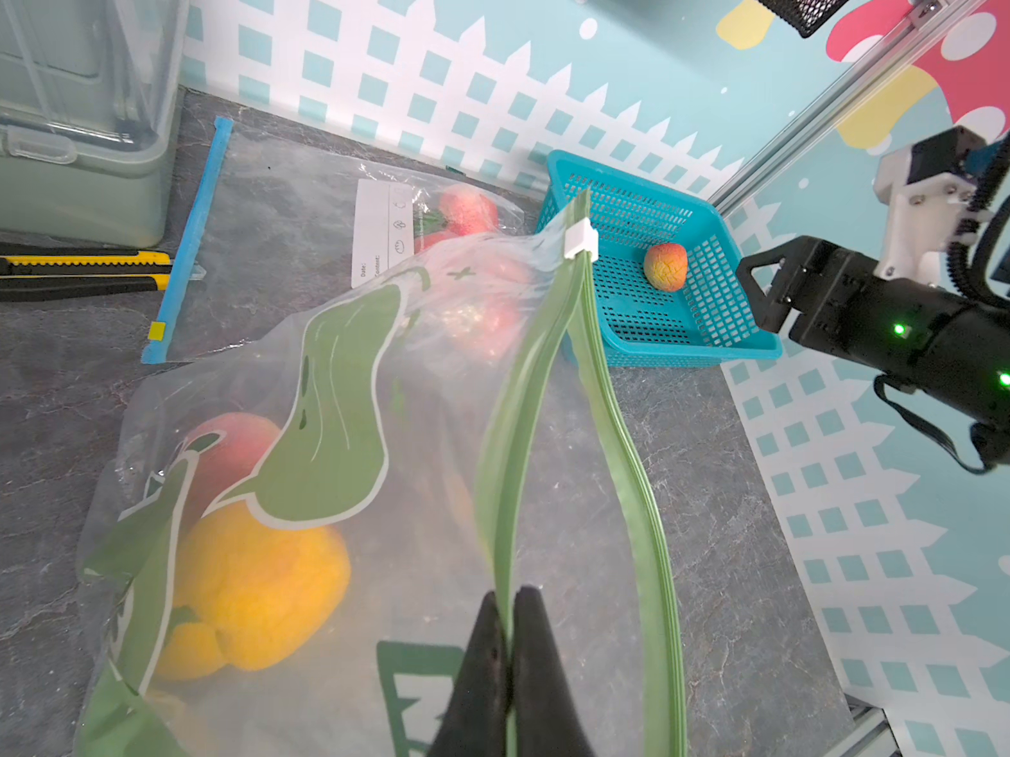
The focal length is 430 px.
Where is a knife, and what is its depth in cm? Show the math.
Position in the image: (34, 271)
Edge pixels: (30, 244), (30, 301)
Size in the image = 301 − 244 = 57 px
Actual size ≈ 4.0 cm
Distance = focal length × actual size / size in the image = 430 × 4.0 / 57 = 30.2 cm
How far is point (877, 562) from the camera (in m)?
0.576
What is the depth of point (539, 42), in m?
0.502
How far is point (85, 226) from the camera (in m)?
0.308
